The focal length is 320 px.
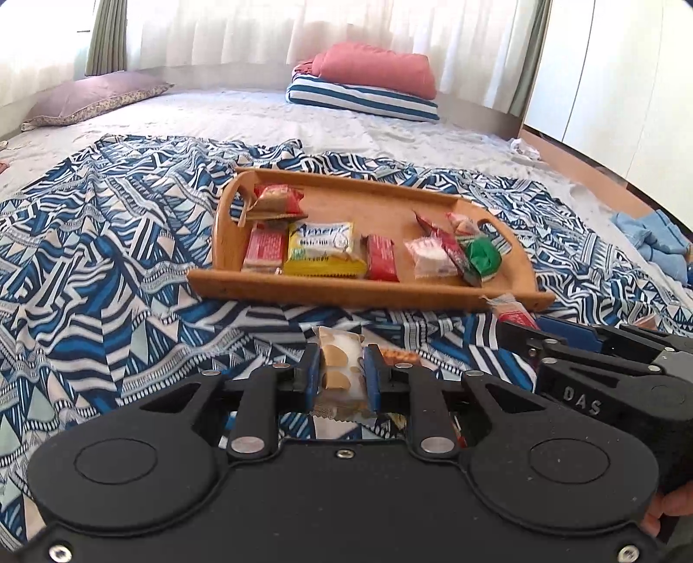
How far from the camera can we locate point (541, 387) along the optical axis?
122mm

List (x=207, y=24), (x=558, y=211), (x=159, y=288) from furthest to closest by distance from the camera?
1. (x=207, y=24)
2. (x=558, y=211)
3. (x=159, y=288)

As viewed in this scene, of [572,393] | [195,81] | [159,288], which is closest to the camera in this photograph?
[572,393]

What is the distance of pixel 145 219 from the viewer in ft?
1.016

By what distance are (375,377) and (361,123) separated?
3.169 ft

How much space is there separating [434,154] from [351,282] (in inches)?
27.04

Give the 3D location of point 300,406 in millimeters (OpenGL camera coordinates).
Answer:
(-14, -42, -95)

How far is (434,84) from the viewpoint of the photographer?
1.202 metres

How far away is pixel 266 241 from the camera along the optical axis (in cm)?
31.5

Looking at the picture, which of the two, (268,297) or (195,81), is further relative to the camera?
(195,81)

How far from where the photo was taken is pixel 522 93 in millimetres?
1439

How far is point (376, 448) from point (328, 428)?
138mm

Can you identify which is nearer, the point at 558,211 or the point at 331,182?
the point at 331,182

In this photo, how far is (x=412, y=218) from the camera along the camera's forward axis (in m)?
0.441

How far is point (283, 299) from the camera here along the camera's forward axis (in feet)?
0.867

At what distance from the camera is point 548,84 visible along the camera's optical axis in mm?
1179

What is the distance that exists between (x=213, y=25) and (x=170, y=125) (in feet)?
3.145

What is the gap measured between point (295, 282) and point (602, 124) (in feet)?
4.579

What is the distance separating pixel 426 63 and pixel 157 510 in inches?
63.03

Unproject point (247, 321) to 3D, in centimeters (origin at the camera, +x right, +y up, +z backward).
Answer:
(-7.5, -3.8, -24.2)

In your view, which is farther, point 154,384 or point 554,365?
point 154,384

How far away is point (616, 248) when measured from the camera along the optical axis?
546mm

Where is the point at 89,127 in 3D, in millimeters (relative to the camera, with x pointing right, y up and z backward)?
(-792, 452, -688)
